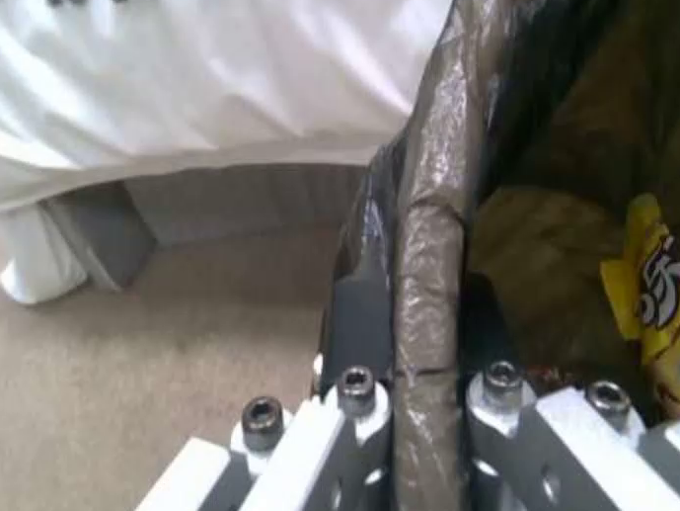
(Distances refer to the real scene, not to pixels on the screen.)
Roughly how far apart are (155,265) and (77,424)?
22.2 cm

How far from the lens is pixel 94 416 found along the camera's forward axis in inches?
27.06

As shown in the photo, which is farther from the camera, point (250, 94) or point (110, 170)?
point (110, 170)

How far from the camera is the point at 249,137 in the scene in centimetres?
47.1

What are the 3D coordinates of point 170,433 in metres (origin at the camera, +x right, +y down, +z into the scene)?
(-0.223, 0.176, 0.648)

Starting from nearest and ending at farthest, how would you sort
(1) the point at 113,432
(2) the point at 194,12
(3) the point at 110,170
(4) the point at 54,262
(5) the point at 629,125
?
(5) the point at 629,125 < (2) the point at 194,12 < (3) the point at 110,170 < (1) the point at 113,432 < (4) the point at 54,262

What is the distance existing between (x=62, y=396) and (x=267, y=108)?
0.504 meters

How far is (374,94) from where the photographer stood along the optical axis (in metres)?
0.400

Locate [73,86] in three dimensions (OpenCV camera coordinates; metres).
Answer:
(-0.267, -0.127, 0.493)

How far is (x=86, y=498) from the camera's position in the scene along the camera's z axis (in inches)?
24.50

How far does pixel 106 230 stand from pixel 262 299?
26.0cm

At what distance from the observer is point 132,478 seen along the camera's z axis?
623 mm

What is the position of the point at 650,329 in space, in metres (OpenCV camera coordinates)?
(0.163, 0.029, 0.245)

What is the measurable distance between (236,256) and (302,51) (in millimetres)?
435

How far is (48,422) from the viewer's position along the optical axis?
69.8cm

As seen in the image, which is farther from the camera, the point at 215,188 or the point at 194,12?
the point at 215,188

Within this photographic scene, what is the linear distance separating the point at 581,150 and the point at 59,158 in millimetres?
543

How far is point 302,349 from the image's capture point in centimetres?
67.4

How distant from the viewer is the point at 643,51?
0.622ft

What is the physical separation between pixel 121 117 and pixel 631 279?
0.465 metres

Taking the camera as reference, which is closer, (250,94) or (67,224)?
(250,94)

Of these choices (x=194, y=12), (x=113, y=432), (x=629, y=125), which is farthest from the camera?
(x=113, y=432)

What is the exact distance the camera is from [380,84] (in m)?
0.394
